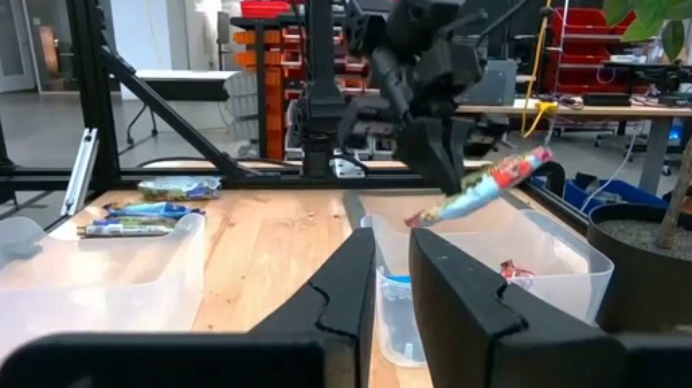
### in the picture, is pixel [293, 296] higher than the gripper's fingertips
no

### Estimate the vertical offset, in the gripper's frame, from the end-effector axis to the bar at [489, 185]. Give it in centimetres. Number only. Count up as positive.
-8.6

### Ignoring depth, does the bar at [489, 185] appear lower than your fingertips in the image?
no

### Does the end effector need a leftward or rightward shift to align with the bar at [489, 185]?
right

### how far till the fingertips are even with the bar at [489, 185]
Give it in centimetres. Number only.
24.2

